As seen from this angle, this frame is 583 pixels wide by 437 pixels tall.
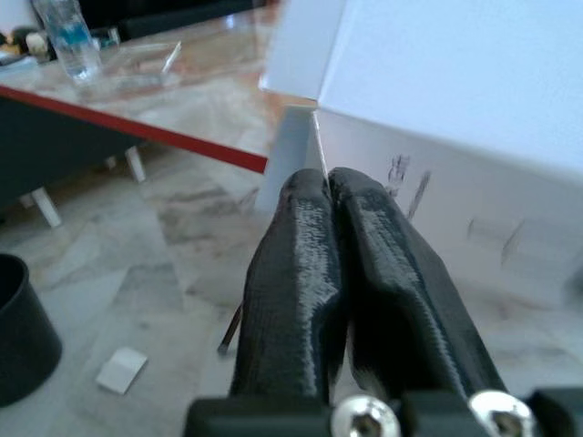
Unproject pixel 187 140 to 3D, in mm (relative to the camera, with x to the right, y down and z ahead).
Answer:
(-92, -65, 325)

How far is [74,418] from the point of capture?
0.853 metres

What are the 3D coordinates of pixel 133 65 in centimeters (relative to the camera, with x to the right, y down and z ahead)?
(-22.5, -21.4, 52.5)

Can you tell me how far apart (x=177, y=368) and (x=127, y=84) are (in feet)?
2.403

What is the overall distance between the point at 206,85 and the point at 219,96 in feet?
0.160

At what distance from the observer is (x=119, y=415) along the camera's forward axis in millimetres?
852

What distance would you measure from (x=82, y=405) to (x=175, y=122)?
847mm

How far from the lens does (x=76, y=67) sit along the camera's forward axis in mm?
531

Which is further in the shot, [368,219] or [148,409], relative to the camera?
[148,409]

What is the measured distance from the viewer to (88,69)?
0.523 meters

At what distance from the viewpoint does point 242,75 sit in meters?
0.446

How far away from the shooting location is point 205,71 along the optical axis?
18.63 inches

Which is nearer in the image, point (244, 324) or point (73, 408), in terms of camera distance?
point (244, 324)

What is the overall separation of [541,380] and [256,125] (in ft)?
3.049

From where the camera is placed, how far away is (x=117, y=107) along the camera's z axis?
15.52 inches

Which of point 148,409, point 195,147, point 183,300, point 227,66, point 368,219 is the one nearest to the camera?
point 368,219

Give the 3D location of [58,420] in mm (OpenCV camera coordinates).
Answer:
(-533, 470, 851)

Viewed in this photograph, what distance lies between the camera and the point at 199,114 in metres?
0.355

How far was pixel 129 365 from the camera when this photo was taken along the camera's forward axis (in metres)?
0.937

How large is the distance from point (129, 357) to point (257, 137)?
87.2 centimetres

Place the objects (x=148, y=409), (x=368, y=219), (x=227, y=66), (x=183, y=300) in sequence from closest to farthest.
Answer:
(x=368, y=219), (x=227, y=66), (x=148, y=409), (x=183, y=300)

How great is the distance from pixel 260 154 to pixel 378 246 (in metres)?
0.223

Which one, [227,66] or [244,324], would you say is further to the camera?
[227,66]
